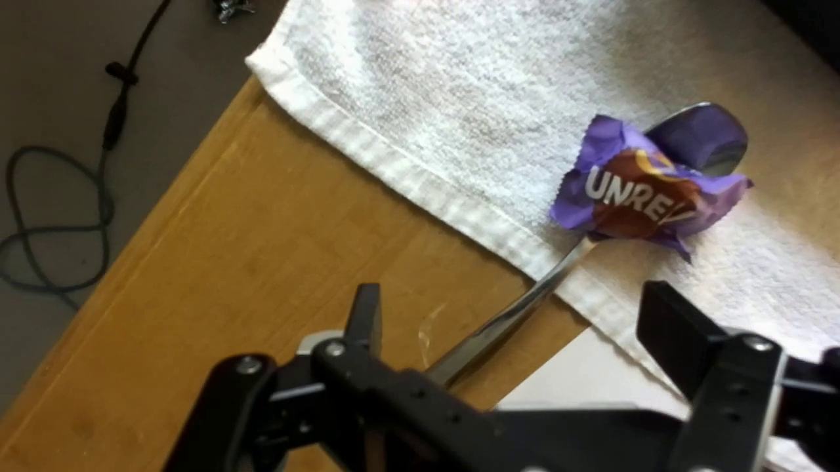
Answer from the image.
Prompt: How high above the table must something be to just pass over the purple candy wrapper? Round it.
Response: around 4 cm

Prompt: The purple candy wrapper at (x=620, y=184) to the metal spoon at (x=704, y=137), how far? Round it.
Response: around 4 cm

